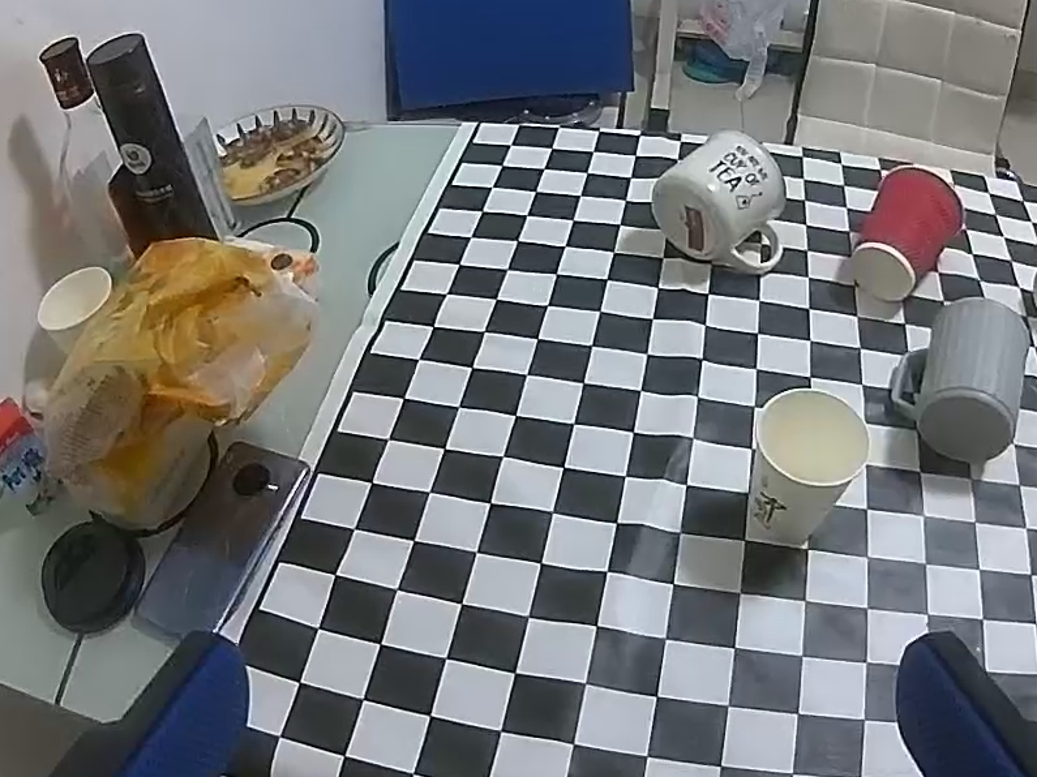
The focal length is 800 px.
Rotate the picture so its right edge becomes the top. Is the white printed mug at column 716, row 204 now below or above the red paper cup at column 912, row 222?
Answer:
below
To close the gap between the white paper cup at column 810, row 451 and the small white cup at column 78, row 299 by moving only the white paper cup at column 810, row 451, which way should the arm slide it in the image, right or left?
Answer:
left
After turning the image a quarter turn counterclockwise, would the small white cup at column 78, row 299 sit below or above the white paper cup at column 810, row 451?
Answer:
below
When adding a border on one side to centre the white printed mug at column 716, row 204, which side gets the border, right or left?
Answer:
right
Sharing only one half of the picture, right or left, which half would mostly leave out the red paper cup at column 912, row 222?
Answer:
left
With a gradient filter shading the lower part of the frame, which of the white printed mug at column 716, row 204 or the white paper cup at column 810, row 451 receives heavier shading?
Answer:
the white paper cup
